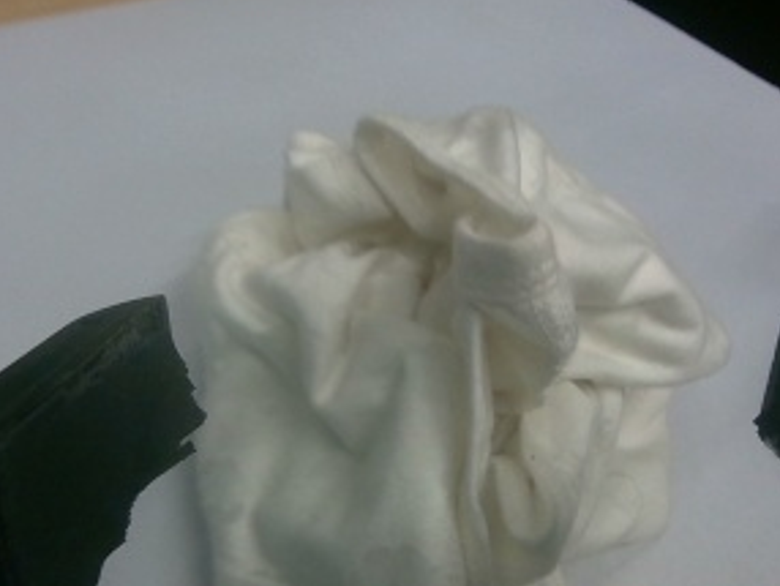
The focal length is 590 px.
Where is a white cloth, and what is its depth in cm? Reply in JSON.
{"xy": [459, 333], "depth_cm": 12.0}
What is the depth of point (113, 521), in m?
0.070
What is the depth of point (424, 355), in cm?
12.8
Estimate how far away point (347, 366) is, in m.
0.137
